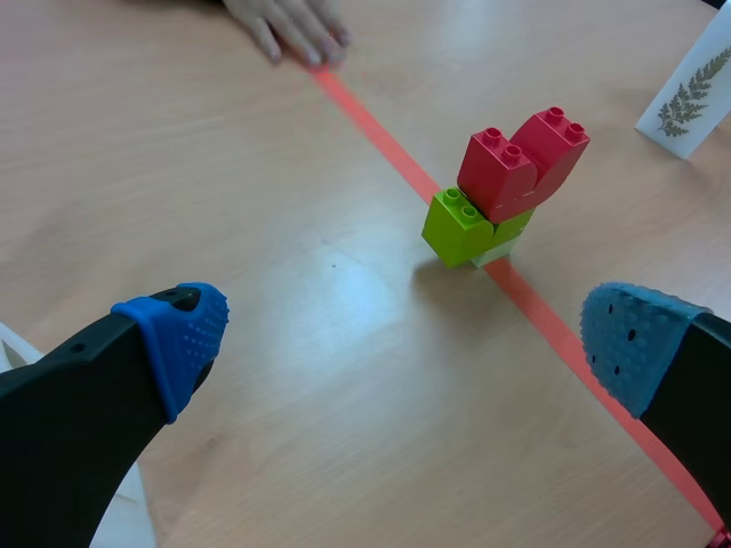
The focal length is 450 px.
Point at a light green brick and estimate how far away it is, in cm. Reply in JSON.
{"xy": [458, 233], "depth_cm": 25.9}
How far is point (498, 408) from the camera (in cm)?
25.3
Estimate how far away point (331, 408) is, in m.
0.242
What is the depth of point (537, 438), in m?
0.245
